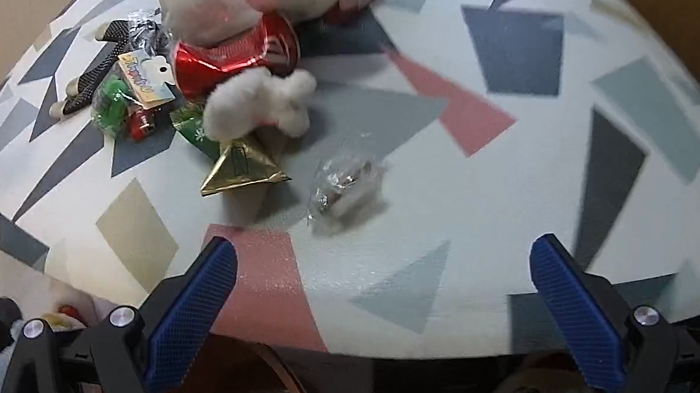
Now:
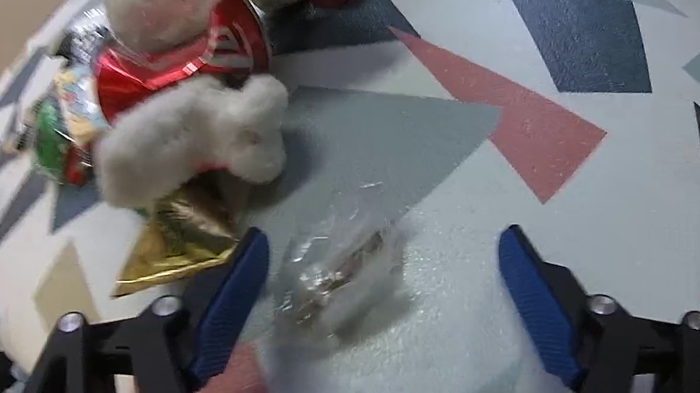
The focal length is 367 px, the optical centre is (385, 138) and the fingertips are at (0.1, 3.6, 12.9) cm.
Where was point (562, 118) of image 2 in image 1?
[487, 109]
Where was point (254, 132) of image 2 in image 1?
[296, 104]
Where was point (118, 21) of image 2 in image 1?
[172, 20]
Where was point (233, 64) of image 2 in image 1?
[276, 60]
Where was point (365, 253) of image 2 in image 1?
[362, 171]
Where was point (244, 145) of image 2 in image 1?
[289, 112]
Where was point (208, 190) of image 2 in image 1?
[258, 141]
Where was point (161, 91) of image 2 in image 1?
[232, 74]
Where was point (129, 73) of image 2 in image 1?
[202, 61]
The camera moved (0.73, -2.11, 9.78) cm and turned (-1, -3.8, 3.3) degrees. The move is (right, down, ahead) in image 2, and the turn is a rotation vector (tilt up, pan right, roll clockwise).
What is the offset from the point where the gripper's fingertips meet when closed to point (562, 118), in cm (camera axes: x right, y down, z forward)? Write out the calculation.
Match in image 1: (487, 109)
Lens distortion: too large to triangulate
Depth by eye ≈ 16.0 cm
Right of the camera ≈ 8.4 cm
Down from the camera ≈ -1.0 cm
Offset = (right, down, depth) − fingertips = (8.4, -1.0, 16.0) − (0.1, 3.6, 12.9) = (8.3, -4.6, 3.1) cm
Is that point where the fingertips would close? no
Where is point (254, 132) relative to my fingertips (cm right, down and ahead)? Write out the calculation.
Match in image 1: (296, 104)
Lens distortion: small
Without the rotation = (296, 104) rotated by (1, 3.8, -3.3) degrees = (319, 102)
Parallax in x = 319 − 254 = 65 px
Pixels from centre = 319 − 385 = -66 px
Depth = (focal length × move right − pixels from centre × move ahead) ÷ parallax = (367 × 0.73 − (-66) × 9.78) ÷ 65 = (267.91 − (-645.48)) ÷ 65 = 913.39 ÷ 65 = 14.1 cm
Right of the camera ≈ -5.2 cm
Down from the camera ≈ -0.3 cm
Offset = (right, down, depth) − fingertips = (-5.2, -0.3, 14.1) − (0.1, 3.6, 12.9) = (-5.3, -3.9, 1.2) cm
Is that point where the fingertips would close? no
